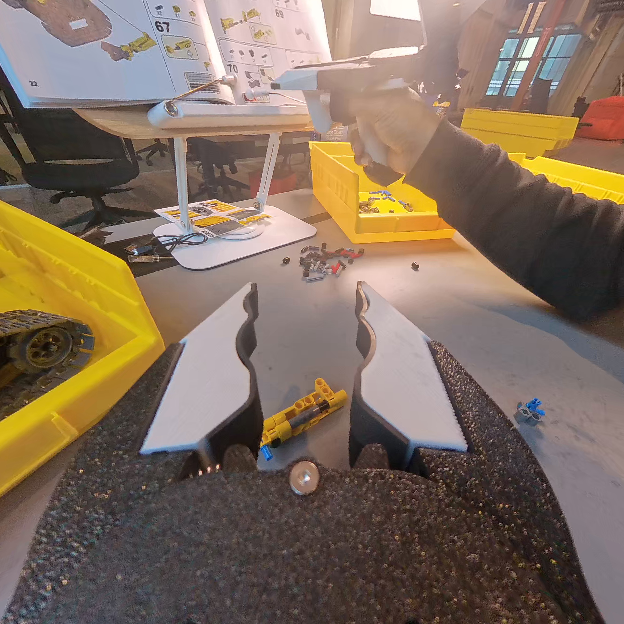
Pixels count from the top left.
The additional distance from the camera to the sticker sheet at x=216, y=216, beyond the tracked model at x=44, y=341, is 26.4 cm.
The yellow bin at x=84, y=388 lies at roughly 14.8 cm from the camera.
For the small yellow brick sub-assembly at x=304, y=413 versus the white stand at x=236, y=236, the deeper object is the white stand.
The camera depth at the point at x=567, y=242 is 27.5 cm.
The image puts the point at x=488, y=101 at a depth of 437.3 cm.
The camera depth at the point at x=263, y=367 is 22.7 cm.
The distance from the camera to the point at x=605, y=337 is 28.4 cm.
